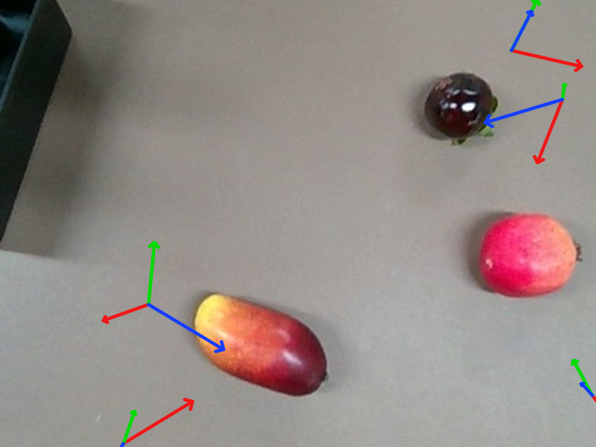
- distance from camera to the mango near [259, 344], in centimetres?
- 54.0 cm
